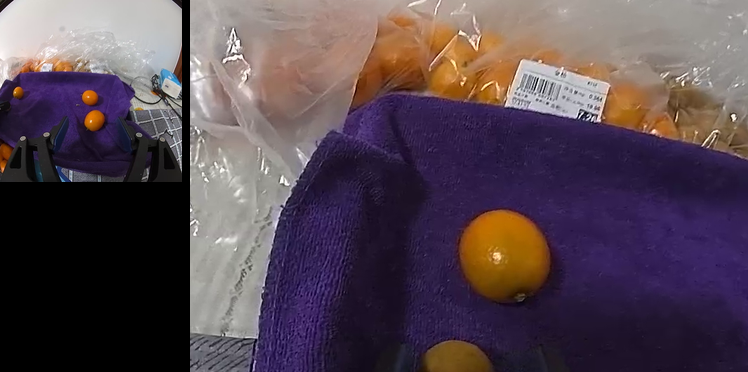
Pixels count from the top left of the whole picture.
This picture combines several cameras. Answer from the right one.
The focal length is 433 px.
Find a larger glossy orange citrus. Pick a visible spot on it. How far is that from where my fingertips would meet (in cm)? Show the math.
Where the fingertips would meet: at (470, 356), depth ≈ 13.1 cm
Larger glossy orange citrus: at (504, 255), depth ≈ 14.6 cm
Forward = object depth − fingertip depth = 14.6 − 13.1 = 1.5 cm
Right of the fingertips ≈ 1.2 cm
Down from the fingertips ≈ -3.1 cm
Distance = √(forward² + right² + down²) = √(1.5² + 1.2² + (-3.1)²) = 3.6 cm
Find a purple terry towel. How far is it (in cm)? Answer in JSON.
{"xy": [654, 206], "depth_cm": 21.7}
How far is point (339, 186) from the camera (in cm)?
13.9
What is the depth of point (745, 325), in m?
0.174
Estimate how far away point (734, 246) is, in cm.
21.1
